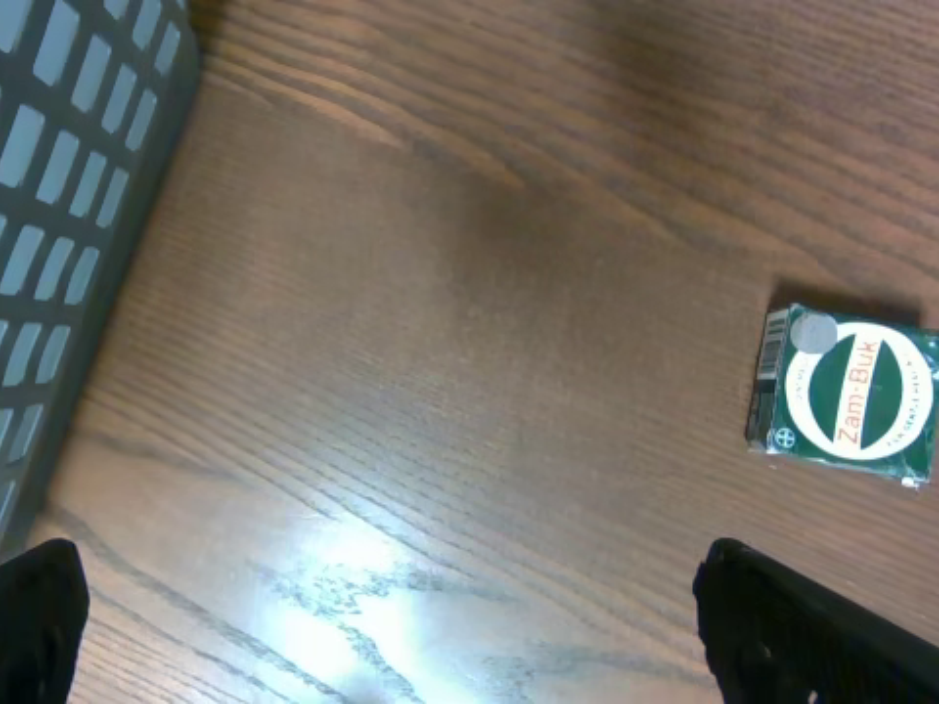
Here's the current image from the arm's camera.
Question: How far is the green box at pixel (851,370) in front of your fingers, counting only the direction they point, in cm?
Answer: Roughly 15.8cm ahead of the tips.

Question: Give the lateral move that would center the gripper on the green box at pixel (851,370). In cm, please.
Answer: Approximately 19.2cm right.

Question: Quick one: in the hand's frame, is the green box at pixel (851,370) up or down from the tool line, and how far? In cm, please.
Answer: You'd move 4.7cm down.

